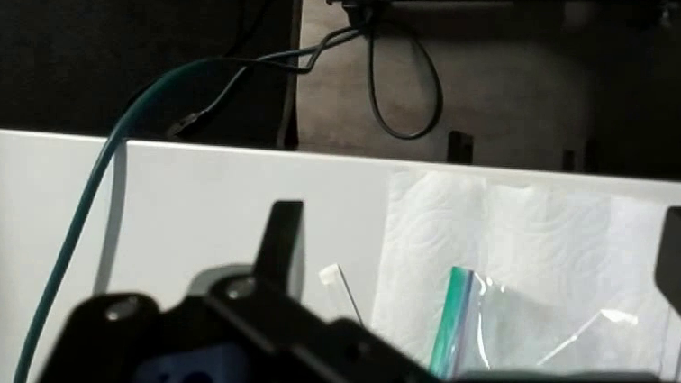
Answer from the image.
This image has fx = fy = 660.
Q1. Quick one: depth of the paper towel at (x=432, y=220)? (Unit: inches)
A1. 16.6

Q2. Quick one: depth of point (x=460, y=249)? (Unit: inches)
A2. 16.5

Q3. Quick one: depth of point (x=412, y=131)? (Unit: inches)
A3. 50.3

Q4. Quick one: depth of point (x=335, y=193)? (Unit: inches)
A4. 17.3

